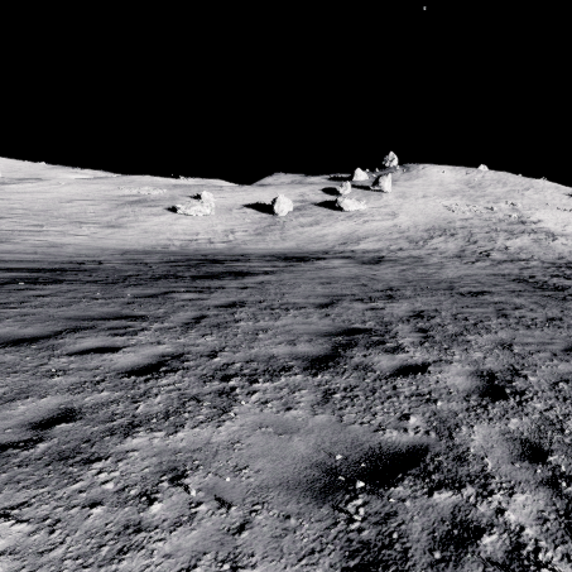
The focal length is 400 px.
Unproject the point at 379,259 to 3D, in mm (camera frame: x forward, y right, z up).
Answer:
(24652, 5792, 1559)

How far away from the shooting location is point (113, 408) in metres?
3.82

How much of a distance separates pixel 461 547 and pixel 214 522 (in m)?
1.49

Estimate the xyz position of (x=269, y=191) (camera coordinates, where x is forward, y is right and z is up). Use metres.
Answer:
(55.90, -1.96, 12.41)

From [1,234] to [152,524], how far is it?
33350mm

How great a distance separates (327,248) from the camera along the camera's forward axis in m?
32.5

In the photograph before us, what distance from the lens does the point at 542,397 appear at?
4.35 meters

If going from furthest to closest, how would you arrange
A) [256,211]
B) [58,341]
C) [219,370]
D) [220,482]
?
1. [256,211]
2. [58,341]
3. [219,370]
4. [220,482]

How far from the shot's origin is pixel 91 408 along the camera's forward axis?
12.5ft

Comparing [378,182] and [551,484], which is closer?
[551,484]

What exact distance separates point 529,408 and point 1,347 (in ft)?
21.1

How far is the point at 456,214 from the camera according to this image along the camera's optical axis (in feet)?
157

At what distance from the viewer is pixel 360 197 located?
173ft

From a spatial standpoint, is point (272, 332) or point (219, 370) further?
point (272, 332)

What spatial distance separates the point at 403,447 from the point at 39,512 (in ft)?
8.51

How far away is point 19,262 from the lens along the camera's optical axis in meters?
16.3

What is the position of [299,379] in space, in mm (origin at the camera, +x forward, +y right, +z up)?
(4678, 174, -1111)

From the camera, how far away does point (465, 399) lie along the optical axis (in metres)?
4.22

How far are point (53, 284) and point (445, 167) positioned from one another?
81.5m

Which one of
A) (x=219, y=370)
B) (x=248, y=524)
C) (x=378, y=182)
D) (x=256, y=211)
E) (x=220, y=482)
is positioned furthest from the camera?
(x=378, y=182)

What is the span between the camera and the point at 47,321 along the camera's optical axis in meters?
6.92

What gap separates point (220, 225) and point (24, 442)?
38.3 metres

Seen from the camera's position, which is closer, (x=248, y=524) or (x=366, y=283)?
(x=248, y=524)
